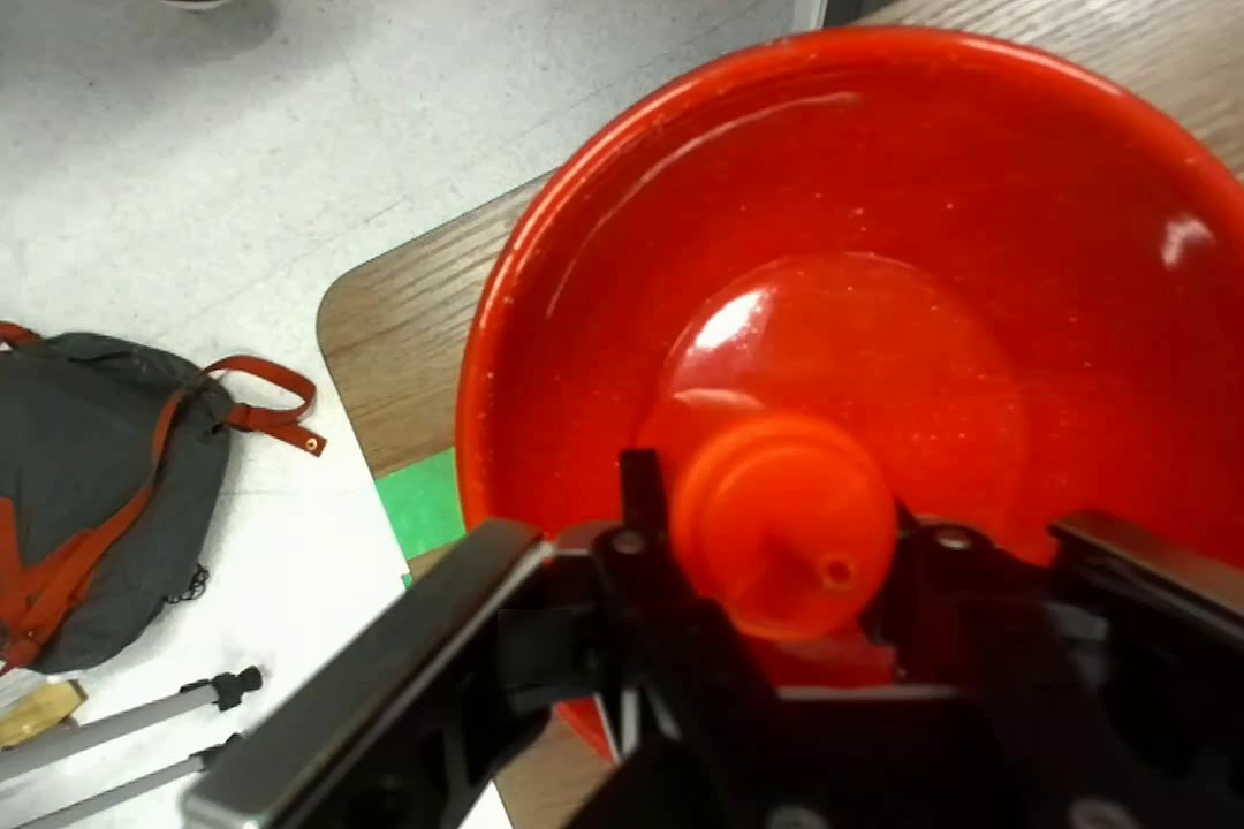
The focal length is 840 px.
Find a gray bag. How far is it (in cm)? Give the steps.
Location: (75, 459)
Edge pixels: (48, 674), (149, 347)
Apparent span = sqrt((149 - 48)^2 + (674 - 347)^2) = 342 px
Physical span ≈ 39.4 cm
Distance = focal length * physical span / apparent span = 840 * 39.4 / 342 = 96.8 cm
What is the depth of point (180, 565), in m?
1.015
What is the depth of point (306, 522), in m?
1.040
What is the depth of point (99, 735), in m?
0.886
